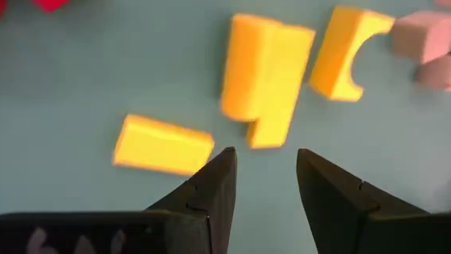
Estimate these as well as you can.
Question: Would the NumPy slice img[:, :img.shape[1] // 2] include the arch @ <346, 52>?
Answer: No

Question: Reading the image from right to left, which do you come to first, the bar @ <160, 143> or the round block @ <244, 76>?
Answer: The round block

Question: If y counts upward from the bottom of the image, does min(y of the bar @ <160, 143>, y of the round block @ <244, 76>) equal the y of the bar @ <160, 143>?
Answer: Yes

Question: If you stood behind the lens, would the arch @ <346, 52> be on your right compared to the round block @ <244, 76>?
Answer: Yes

